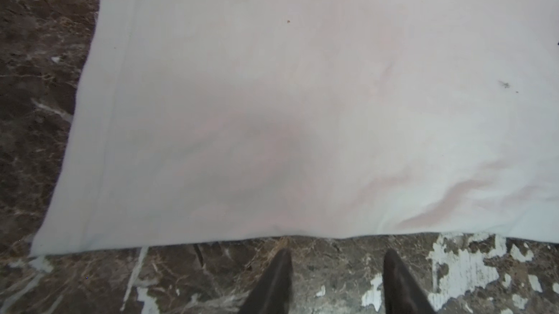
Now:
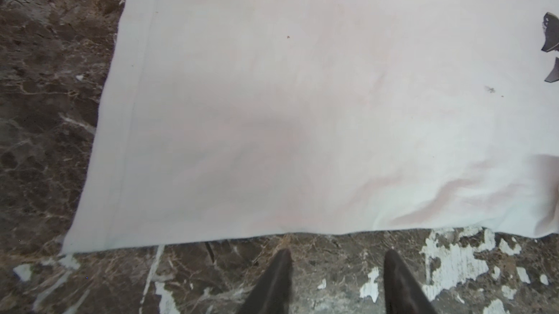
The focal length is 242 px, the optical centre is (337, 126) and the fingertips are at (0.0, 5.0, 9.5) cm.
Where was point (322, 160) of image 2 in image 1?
[322, 157]
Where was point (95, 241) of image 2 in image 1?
[69, 242]
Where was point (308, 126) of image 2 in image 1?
[307, 121]
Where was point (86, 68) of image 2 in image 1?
[62, 49]
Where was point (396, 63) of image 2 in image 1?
[404, 54]
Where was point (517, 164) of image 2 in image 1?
[531, 165]
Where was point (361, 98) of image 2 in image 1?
[365, 92]
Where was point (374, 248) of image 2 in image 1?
[377, 253]
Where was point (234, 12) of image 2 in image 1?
out of view
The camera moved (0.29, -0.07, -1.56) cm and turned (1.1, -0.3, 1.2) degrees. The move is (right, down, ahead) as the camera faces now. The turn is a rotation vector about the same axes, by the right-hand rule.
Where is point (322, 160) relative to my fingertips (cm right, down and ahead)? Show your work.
In image 1: (322, 157)
Lens distortion: small
Without the rotation = (322, 157) rotated by (-1.1, 0.3, -1.2) degrees = (324, 162)
Parallax in x = 324 - 322 = 2 px, too small to triangulate
Estimated depth ≈ 18.8 cm
Right of the camera = (x - centre x) · depth / focal length = (322 - 337) · 18.8 / 242 = -1.2 cm
Down from the camera = (y - centre y) · depth / focal length = (160 - 126) · 18.8 / 242 = 2.6 cm
Offset = (right, down, depth) - fingertips = (-1.2, 2.6, 18.8) - (0.0, 5.0, 9.5) = (-1.2, -2.4, 9.3) cm
If I closed now, would that point be between the fingertips? no
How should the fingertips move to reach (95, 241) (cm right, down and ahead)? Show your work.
In image 1: (69, 242)
Lens distortion: small
Without the rotation = (69, 242) rotated by (-1.1, 0.3, -1.2) degrees = (72, 253)
Parallax in x = 72 - 95 = -23 px
Pixels from centre = 72 - 337 = -265 px
Depth = (focal length · move right - pixels from centre · move ahead) / parallax = (242 · 0.29 - (-265) · (-1.56)) / (-23) = (70.18 - 413.4) / (-23) = -343.22 / (-23) = 14.9 cm
Right of the camera ≈ -15.0 cm
Down from the camera ≈ 6.7 cm
Offset = (right, down, depth) - fingertips = (-15.0, 6.7, 14.9) - (0.0, 5.0, 9.5) = (-15.0, 1.7, 5.4) cm
If I closed now, would that point be between the fingertips? no
